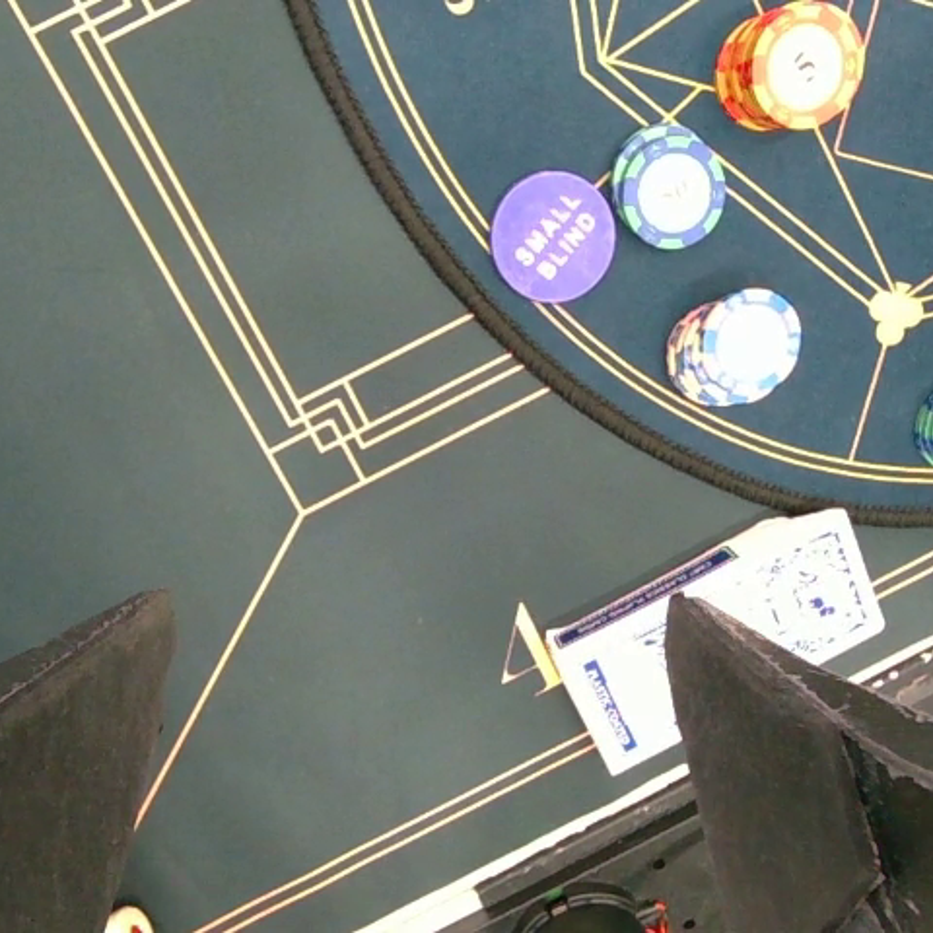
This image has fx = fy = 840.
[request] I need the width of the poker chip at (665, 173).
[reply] My estimate is 0.044 m.
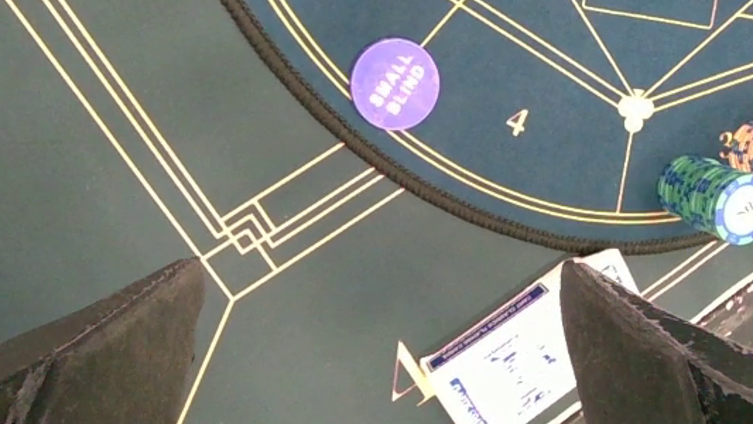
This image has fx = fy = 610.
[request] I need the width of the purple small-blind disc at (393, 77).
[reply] My estimate is 0.046 m.
